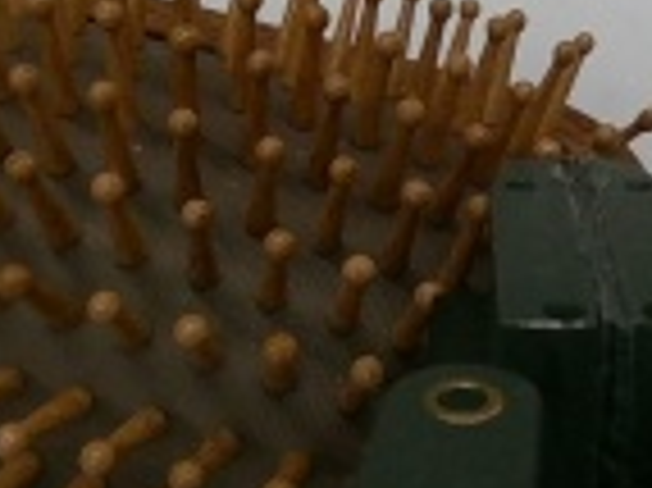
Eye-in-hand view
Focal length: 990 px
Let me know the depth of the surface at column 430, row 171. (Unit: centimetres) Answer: Roughly 12.1 centimetres from the viewpoint.
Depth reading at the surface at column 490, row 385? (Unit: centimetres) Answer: Approximately 7.0 centimetres.
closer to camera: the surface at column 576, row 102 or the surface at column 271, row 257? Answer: The surface at column 271, row 257, I think.
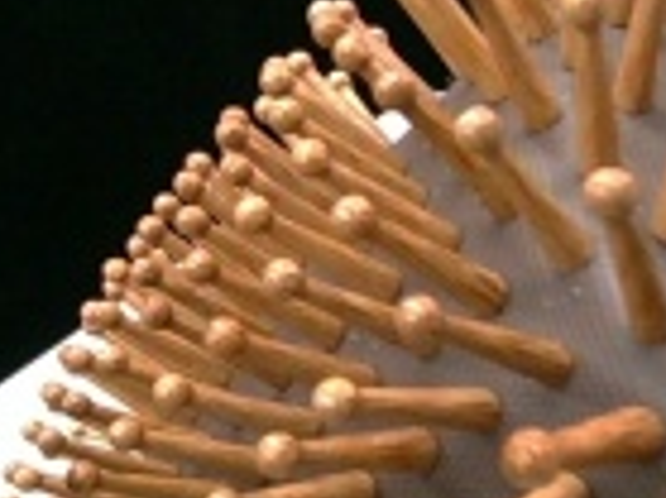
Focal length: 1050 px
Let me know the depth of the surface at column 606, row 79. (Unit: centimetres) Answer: Roughly 8.7 centimetres from the viewpoint.
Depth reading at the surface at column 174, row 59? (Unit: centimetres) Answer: Approximately 146.9 centimetres.
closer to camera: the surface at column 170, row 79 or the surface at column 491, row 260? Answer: The surface at column 491, row 260, I think.
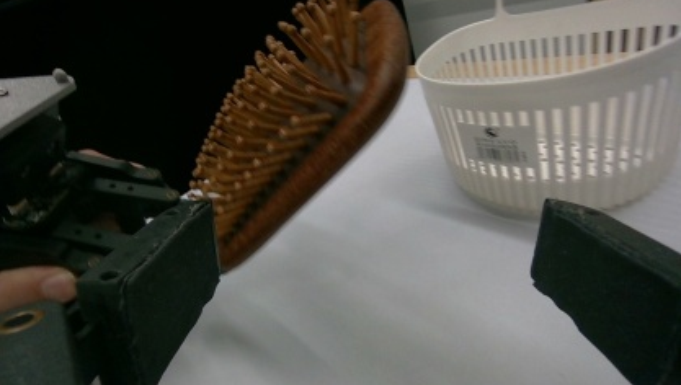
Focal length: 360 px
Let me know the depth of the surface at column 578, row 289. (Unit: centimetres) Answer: Roughly 7.8 centimetres from the viewpoint.
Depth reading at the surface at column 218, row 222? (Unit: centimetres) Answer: Approximately 14.5 centimetres.
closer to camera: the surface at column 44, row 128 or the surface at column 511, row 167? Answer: The surface at column 44, row 128, I think.
